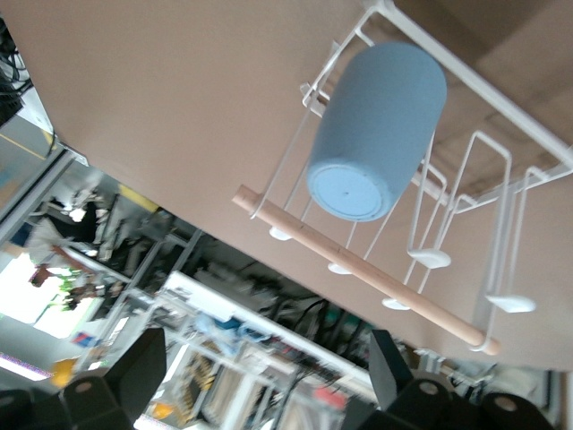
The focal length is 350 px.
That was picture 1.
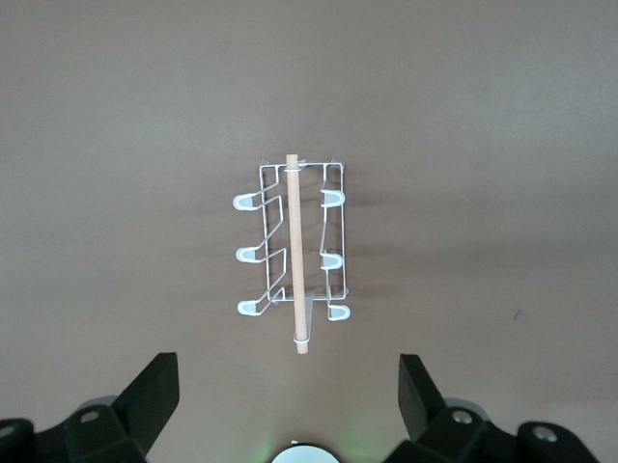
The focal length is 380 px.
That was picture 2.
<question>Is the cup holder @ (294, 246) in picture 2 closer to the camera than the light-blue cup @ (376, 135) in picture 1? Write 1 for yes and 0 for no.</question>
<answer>0</answer>
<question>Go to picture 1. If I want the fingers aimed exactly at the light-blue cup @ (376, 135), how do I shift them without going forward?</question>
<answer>right 58 mm and up 105 mm</answer>
